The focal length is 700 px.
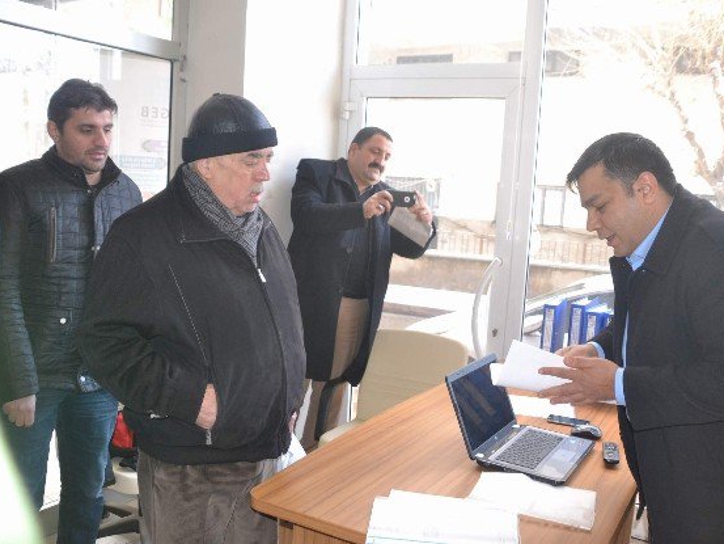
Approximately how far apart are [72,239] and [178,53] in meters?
1.32

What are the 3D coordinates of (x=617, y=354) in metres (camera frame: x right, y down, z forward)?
(0.69, 0.22, 1.89)

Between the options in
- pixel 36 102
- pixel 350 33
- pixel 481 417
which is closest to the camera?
pixel 481 417

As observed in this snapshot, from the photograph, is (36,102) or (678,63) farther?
(678,63)

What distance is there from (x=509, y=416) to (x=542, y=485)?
18.9 inches

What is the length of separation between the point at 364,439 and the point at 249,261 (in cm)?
73

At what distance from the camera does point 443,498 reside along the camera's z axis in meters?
1.70

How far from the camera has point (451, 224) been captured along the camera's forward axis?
378cm

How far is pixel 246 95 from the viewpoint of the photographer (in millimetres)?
3277

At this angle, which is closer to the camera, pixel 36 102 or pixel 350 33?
pixel 36 102

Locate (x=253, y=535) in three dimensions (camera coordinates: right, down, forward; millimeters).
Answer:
(-298, 722, 1934)

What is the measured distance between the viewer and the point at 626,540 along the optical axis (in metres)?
2.11

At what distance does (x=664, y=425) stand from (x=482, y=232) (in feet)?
7.22

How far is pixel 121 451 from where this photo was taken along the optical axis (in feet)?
10.3

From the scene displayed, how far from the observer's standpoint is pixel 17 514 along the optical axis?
2.46 meters

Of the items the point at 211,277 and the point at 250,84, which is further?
the point at 250,84

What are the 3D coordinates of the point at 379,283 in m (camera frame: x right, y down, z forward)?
(0.08, 0.06, 3.40)

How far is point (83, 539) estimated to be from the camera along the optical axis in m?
2.55

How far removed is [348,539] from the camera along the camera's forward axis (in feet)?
5.28

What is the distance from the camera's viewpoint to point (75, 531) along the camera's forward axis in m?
2.53

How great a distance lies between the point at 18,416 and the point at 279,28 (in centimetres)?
216

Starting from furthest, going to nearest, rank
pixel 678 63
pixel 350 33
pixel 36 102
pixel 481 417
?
pixel 350 33
pixel 678 63
pixel 36 102
pixel 481 417

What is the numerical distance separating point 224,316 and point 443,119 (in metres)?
2.33
